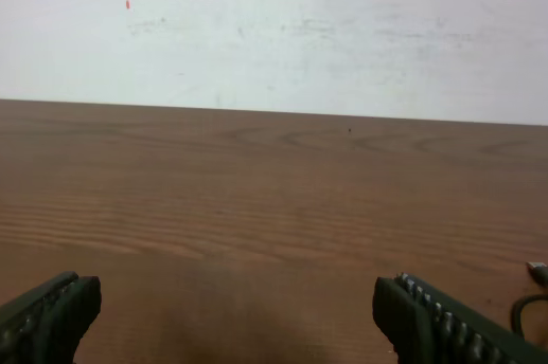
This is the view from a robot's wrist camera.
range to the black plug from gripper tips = 36 cm
